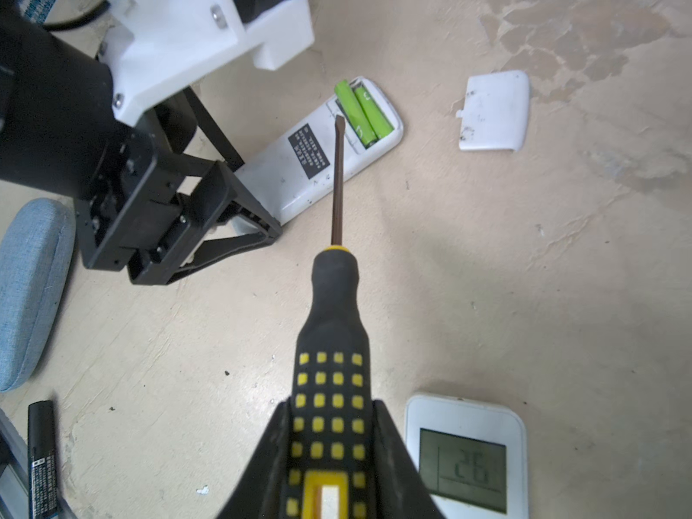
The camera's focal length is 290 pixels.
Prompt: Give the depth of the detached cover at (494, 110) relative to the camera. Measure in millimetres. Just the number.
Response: 182

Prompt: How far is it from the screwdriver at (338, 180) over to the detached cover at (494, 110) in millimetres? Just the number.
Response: 113

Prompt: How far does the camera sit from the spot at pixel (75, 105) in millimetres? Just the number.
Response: 103

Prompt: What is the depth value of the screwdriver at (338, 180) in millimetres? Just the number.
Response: 139

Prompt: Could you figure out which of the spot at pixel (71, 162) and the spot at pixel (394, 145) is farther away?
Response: spot at pixel (394, 145)

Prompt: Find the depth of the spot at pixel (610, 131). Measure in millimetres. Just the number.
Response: 169

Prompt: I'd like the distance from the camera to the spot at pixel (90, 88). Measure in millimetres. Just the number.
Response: 107

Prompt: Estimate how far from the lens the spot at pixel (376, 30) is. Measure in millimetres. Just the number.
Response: 222

